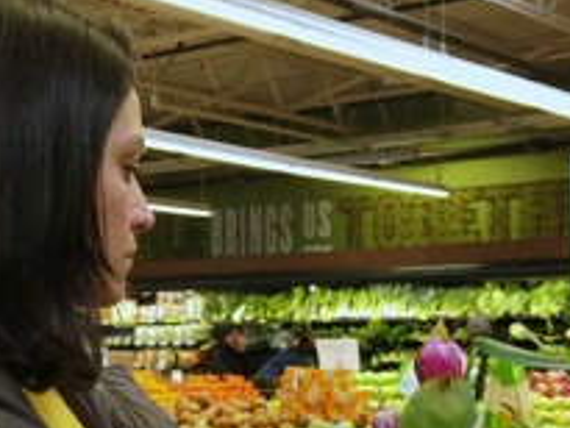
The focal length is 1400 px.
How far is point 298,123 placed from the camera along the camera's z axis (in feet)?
46.7

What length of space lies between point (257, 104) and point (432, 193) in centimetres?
183

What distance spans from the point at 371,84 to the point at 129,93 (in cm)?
1221

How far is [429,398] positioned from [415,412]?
0.04 ft

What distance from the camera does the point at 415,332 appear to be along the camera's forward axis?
40.7 feet

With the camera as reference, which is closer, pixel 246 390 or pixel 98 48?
pixel 98 48

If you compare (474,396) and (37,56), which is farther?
(37,56)

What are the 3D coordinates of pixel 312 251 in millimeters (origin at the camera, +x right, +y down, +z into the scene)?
(278, 381, 14171)

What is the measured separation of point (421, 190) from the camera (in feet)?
41.9

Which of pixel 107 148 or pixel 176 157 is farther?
pixel 176 157

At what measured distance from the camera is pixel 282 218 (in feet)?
51.8

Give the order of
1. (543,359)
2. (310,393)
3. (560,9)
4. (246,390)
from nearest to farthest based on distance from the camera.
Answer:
(543,359) → (310,393) → (246,390) → (560,9)

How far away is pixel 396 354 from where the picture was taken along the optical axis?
12.0 meters

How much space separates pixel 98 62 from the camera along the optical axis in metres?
1.16

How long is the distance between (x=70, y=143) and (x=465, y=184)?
1345 centimetres

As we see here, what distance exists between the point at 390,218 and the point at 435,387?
1385 centimetres

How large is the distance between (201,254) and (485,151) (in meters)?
3.93

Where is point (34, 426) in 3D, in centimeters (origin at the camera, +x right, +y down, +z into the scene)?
(-19, 16, 106)

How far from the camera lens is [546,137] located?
546 inches

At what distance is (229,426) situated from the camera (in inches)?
239

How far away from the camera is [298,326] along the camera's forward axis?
12804mm

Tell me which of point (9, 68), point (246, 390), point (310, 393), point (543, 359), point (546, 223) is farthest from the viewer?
point (546, 223)

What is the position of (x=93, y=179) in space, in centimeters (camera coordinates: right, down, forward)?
(-15, -3, 113)
